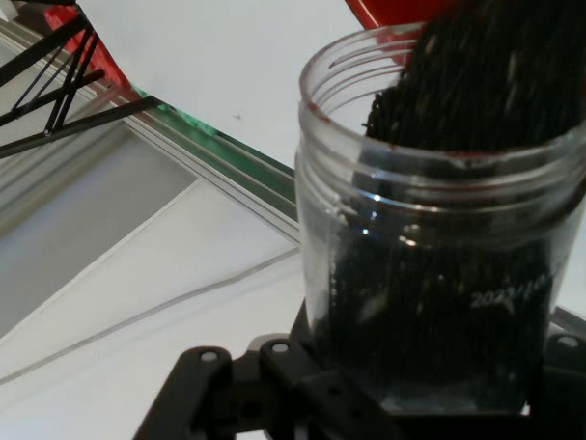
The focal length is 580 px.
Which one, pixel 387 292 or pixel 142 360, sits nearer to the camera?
pixel 387 292

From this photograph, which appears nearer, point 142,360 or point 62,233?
point 142,360

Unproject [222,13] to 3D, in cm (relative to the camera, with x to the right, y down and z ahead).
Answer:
(-5.1, -14.9, 42.2)

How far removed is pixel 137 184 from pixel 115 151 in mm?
135

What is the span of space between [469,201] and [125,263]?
780 millimetres

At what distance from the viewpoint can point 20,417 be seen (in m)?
0.71

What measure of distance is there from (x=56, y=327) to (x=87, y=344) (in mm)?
72

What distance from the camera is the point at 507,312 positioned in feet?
0.39

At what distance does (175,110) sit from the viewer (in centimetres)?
94.5

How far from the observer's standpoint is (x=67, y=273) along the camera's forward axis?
871mm

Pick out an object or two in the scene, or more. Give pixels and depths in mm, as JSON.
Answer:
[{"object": "jar", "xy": [445, 228], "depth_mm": 110}]

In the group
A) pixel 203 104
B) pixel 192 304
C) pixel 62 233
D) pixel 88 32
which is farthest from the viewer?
pixel 62 233

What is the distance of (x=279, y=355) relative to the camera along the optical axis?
132mm

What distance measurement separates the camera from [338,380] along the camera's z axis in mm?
112

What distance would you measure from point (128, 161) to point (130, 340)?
1.285ft

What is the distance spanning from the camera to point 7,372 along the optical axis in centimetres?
77.2

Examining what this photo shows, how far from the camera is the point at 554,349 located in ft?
0.45

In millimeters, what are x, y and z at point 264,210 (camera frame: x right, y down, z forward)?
(-36, -11, 725)
